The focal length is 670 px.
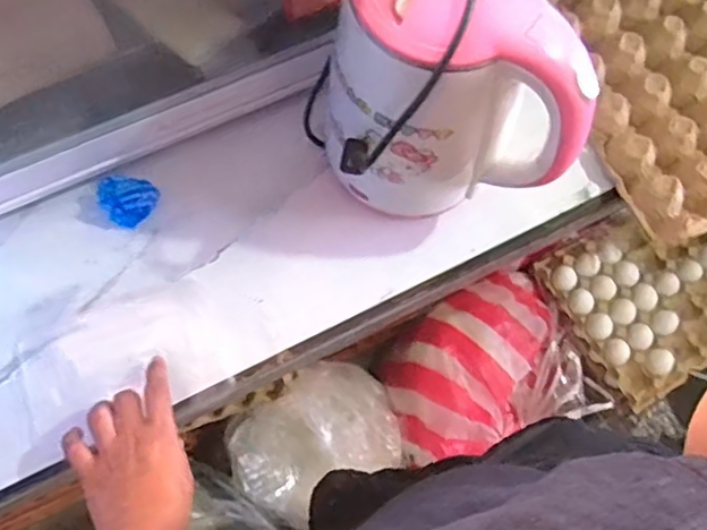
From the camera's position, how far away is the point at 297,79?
615 millimetres

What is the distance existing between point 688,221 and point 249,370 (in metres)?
0.415

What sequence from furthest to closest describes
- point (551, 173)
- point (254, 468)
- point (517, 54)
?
point (254, 468) > point (551, 173) > point (517, 54)

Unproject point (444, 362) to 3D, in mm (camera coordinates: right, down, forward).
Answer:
(145, 156, 1070)

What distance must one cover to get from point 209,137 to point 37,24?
0.166m

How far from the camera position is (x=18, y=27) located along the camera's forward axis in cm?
53.1

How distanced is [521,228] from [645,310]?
0.586 metres

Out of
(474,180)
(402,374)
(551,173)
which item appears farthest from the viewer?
(402,374)

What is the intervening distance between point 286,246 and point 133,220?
144 mm

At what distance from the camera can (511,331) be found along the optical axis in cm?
108.2

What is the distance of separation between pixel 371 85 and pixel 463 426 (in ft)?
2.326

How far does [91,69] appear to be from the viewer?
1.862 feet

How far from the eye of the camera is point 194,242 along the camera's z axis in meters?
0.631

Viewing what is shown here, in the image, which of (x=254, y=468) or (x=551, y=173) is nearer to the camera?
(x=551, y=173)

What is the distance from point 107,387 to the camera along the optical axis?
1.960 feet

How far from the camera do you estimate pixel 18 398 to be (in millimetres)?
589

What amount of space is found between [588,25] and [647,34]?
2.42 inches

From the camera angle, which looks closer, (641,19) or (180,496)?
(180,496)

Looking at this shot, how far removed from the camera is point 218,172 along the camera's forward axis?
63.5 centimetres

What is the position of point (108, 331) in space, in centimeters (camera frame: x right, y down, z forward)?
(-22.1, 6.0, 60.8)

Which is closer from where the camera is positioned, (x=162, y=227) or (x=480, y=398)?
(x=162, y=227)

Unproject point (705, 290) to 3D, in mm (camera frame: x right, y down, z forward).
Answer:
(599, 43, 1138)

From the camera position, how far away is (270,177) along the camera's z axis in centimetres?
63.6
